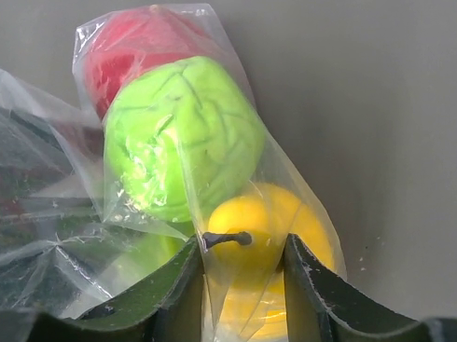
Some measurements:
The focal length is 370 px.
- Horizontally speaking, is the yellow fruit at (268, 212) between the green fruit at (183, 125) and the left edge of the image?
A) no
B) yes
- A
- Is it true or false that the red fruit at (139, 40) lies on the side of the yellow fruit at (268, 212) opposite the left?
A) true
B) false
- B
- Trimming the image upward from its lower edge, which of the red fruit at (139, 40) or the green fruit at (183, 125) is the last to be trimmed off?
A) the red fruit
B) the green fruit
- A
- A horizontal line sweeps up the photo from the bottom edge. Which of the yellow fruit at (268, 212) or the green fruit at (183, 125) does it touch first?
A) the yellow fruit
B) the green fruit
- A
